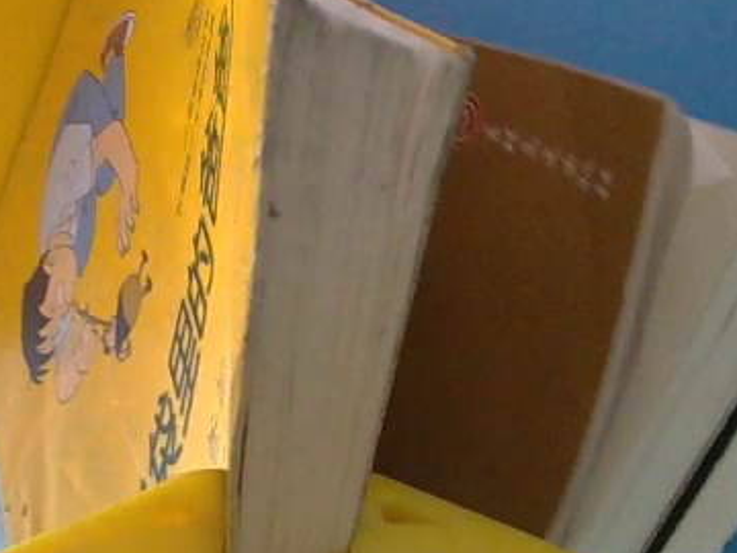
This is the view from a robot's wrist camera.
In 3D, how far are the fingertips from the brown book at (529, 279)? Approx. 1.5 in
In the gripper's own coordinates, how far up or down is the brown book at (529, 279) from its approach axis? Up: 0.9 in
